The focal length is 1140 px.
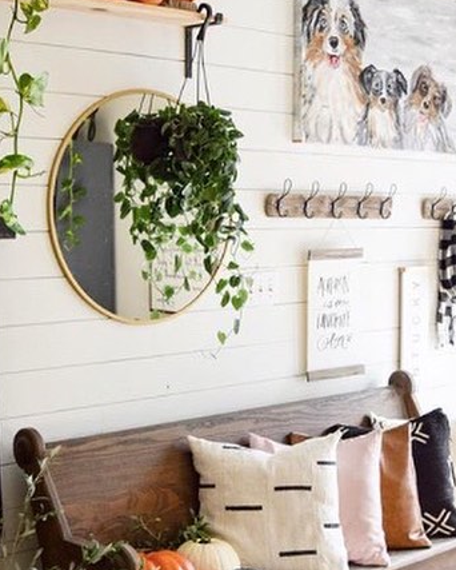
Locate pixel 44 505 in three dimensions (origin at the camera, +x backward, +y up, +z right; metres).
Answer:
(-3.04, -0.59, -0.49)

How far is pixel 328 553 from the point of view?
3.23 m

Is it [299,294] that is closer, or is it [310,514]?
[310,514]

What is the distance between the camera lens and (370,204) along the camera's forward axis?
4.02 m

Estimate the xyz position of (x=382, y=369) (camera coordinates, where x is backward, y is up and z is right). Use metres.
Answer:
(-4.16, -0.31, 0.56)

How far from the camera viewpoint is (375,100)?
13.2ft

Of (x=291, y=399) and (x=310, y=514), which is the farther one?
(x=291, y=399)

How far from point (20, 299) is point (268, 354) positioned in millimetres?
971

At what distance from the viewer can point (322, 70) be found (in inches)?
151

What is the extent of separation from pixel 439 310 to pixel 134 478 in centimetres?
161

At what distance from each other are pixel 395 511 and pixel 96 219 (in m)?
1.30

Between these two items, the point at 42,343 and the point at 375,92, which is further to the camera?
the point at 375,92

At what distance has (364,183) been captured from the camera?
4.03 m

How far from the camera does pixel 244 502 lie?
3.25m

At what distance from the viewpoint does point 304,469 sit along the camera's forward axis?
3.26 m

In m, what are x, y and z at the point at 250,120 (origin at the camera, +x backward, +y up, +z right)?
(-3.65, 0.52, 0.07)

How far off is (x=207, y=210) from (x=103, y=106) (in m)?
0.42

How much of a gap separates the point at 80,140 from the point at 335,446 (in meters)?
1.14

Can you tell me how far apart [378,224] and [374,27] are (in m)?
0.68

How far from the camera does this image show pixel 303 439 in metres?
3.64

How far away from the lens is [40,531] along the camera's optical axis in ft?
10.0
